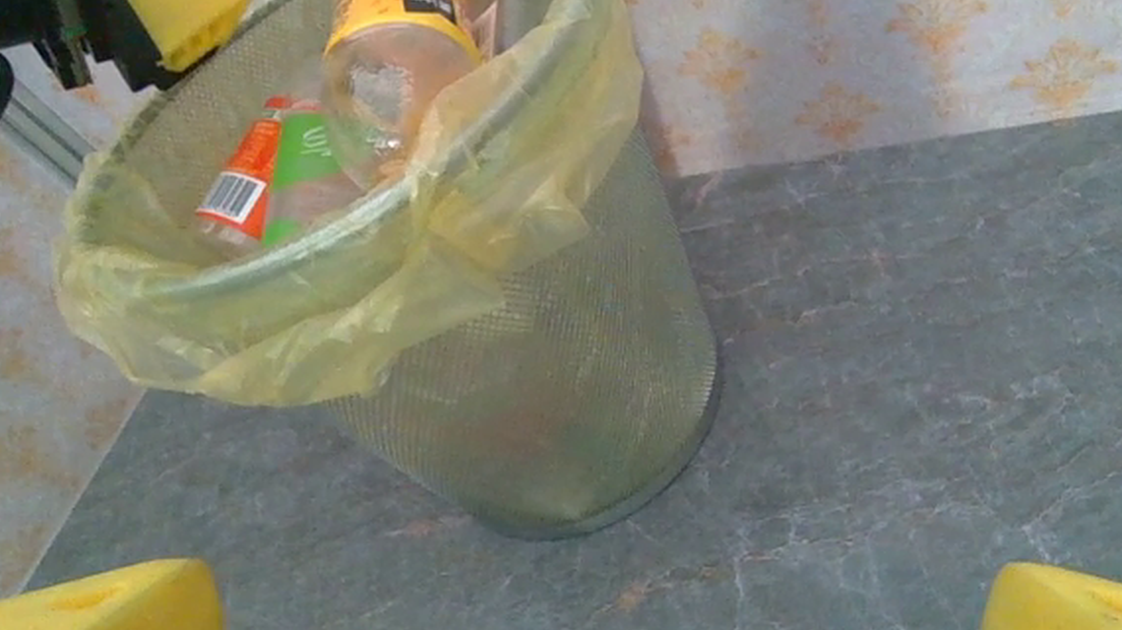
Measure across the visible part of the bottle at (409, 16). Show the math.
Actual span ≈ 5.2 cm
Endpoints: (336, 13), (468, 19)
Span in pixels = √((468 − 336)² + (19 − 13)²) = 132 px
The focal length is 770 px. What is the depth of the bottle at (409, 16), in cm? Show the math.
Depth = focal length × actual span / span in pixels = 770 × 5.2 / 132 = 30.3 cm
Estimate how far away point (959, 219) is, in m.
0.502
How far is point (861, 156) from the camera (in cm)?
57.3
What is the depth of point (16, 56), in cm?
68.3
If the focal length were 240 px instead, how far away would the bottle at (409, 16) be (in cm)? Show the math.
Depth = focal length × actual span / span in pixels = 240 × 5.2 / 132 = 9.5 cm
